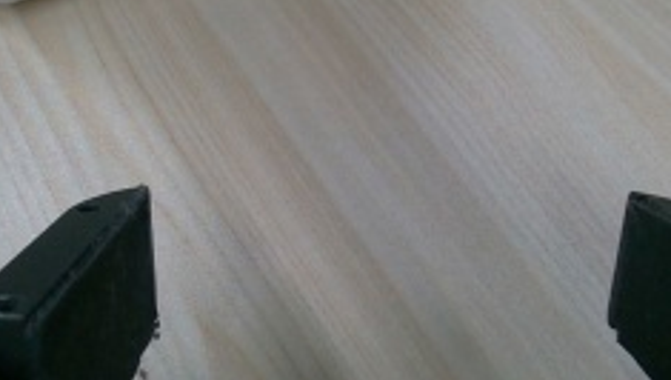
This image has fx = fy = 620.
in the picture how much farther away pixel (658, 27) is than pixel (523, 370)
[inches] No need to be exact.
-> 1in
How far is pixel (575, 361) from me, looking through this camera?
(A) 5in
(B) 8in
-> (A)
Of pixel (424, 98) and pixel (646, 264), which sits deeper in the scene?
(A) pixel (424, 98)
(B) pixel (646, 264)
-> (A)
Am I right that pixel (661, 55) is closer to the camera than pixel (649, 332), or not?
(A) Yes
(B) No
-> (B)
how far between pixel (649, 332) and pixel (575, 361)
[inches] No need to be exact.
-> 2in
